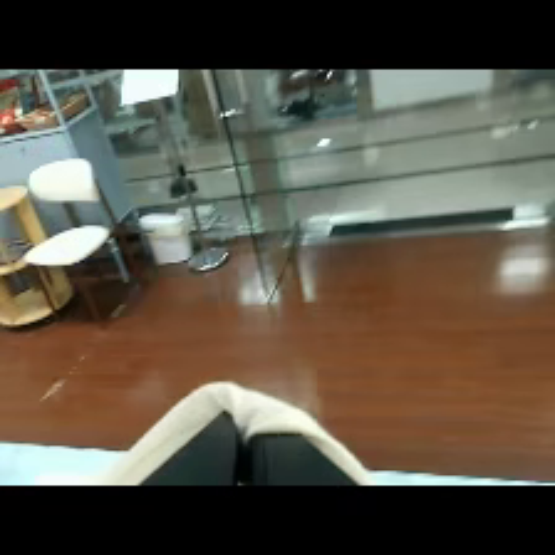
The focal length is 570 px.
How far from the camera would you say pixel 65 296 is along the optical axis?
3959mm

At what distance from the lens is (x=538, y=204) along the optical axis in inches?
132.10

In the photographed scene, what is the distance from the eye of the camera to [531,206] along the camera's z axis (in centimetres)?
336.7

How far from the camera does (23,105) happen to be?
3.88 m

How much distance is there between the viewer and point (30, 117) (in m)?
3.88

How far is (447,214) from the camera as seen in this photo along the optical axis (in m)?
3.55

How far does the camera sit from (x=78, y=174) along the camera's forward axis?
3641mm
